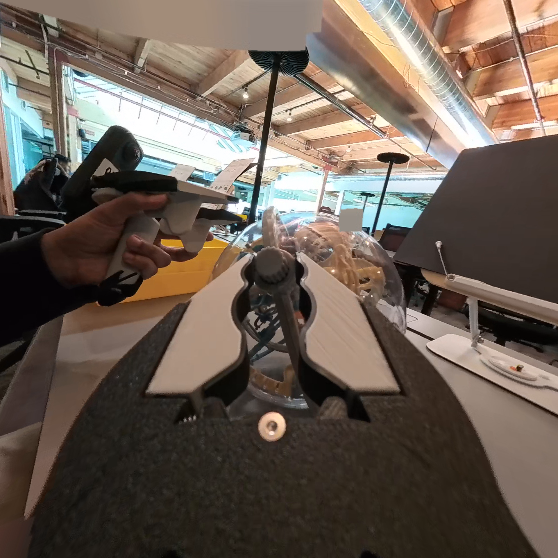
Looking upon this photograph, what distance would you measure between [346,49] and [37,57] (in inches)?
219.25

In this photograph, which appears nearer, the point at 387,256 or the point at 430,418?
the point at 430,418

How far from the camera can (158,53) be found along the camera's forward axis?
14.406ft

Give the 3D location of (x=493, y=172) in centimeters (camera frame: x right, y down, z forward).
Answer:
(40.7, -20.1, 44.3)

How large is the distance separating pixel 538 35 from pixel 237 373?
5.009 meters

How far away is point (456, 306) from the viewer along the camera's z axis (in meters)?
3.470

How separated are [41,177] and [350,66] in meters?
3.170

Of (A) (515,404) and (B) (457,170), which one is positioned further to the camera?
(B) (457,170)

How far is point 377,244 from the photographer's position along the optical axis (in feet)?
0.703

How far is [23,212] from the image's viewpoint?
1.094m

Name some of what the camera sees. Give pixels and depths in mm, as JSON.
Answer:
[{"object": "white stand", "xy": [498, 289], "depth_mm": 350}, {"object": "yellow bin", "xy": [181, 271], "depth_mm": 452}, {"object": "ball", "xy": [347, 256], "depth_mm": 189}, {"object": "grey ribbed knob", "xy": [273, 270], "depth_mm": 133}]

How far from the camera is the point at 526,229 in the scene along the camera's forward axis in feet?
1.205

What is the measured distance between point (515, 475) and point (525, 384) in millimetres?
234

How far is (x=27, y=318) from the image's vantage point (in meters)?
0.238

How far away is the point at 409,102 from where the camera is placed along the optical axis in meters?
3.299

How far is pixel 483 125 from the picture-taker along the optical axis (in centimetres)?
348.7

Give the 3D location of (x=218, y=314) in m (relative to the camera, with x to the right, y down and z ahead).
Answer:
(-0.023, 0.013, 0.089)

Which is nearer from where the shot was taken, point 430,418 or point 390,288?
point 430,418
